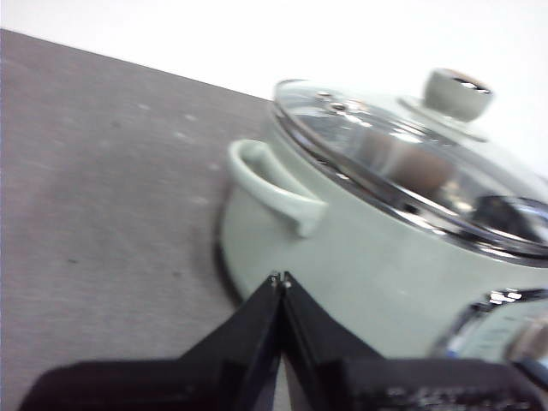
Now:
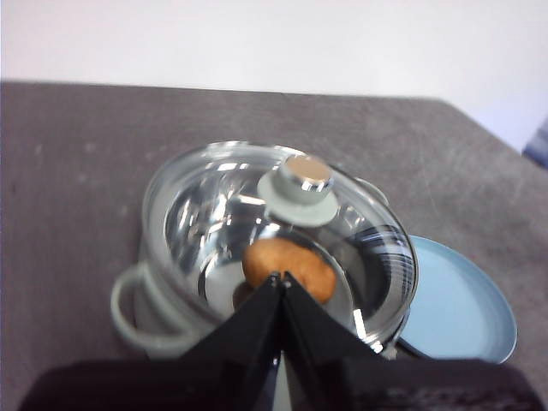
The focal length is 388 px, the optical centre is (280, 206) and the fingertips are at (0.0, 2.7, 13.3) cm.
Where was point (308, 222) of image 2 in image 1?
[459, 128]
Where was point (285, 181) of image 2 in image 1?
[440, 81]
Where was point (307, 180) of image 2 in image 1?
[468, 80]
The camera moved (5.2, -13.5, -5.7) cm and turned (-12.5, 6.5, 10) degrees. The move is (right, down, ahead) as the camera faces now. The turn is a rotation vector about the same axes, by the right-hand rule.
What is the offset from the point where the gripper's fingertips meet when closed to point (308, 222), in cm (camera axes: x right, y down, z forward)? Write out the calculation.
Match in image 1: (459, 128)
Lens distortion: small
With the camera's turn undone = (459, 128) rotated by (12.5, -6.5, -10) degrees = (396, 12)
Shift in y = 12 - 222 = -210 px
Pixels from centre = 12 - 206 = -194 px
Depth = (focal length × move down - pixels from centre × move ahead) / shift = (388 × (-13.5) - (-194) × (-5.7)) / (-210) = (-5238 - 1105.8) / (-210) = -6343.8 / (-210) = 30.2 cm
Right of the camera = (x - centre x) × depth / focal length = (308 - 280) × 30.2 / 388 = 2.2 cm
Down from the camera = (y - centre y) × depth / focal length = (222 - 206) × 30.2 / 388 = 1.2 cm
Offset = (right, down, depth) - fingertips = (2.2, 1.2, 30.2) - (0.0, 2.7, 13.3) = (2.2, -1.5, 16.9) cm
Would closing now pinch that exact spot? no
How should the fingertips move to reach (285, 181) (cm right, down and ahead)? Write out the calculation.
Match in image 1: (440, 81)
Lens distortion: small
With the camera's turn undone = (440, 81) rotated by (12.5, -6.5, -10) degrees = (372, -39)
Shift in y = -39 - 181 = -220 px
Pixels from centre = -39 - 206 = -245 px
Depth = (focal length × move down - pixels from centre × move ahead) / shift = (388 × (-13.5) - (-245) × (-5.7)) / (-220) = (-5238 - 1396.5) / (-220) = -6634.5 / (-220) = 30.2 cm
Right of the camera = (x - centre x) × depth / focal length = (285 - 280) × 30.2 / 388 = 0.4 cm
Down from the camera = (y - centre y) × depth / focal length = (181 - 206) × 30.2 / 388 = -1.9 cm
Offset = (right, down, depth) - fingertips = (0.4, -1.9, 30.2) - (0.0, 2.7, 13.3) = (0.4, -4.6, 16.9) cm
Would closing now pinch that exact spot? no
